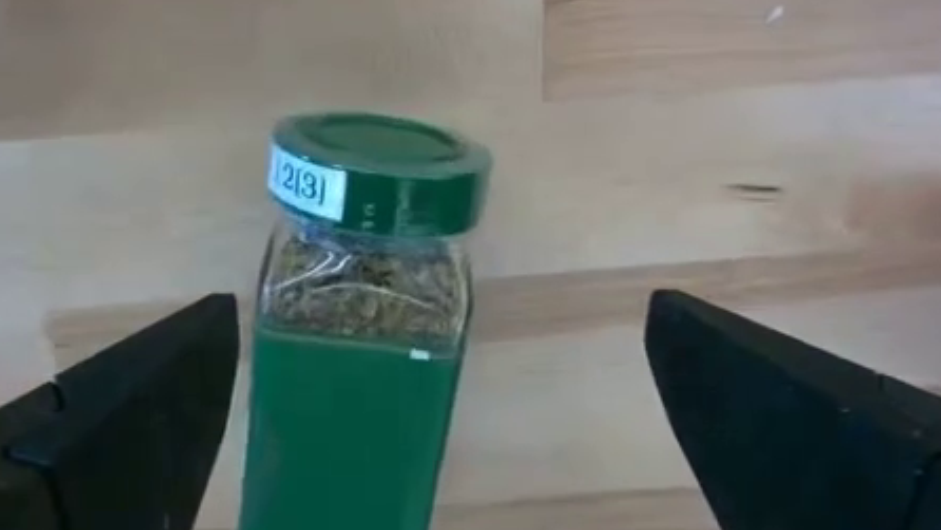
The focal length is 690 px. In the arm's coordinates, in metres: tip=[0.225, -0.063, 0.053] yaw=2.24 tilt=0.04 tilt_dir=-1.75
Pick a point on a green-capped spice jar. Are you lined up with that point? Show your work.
Green-capped spice jar: pixel (357, 374)
Where the gripper would land: (451, 267)
Error right in the image ≈ -0.018 m
Error up in the image ≈ -0.021 m
Image right, in the arm's axes = (cos(yaw), sin(yaw)) = (cos(2.24), sin(2.24)) = (-0.620, 0.784)
Image up, in the arm's axes = (-sin(yaw), cos(yaw)) = (-0.784, -0.620)
Move = error right × image right + error up × image up = -0.018 × (-0.620, 0.784) + (-0.021) × (-0.784, -0.620) = (0.028, -0.001) m
Target = tip + move = (0.225, -0.063) + (0.028, -0.001) = (0.253, -0.064) m
Distance to move = √(0.028² + (-0.001)²) = 0.028 m
Lined up (within 0.02 m)? 0.028 ≥ 0.02, so no
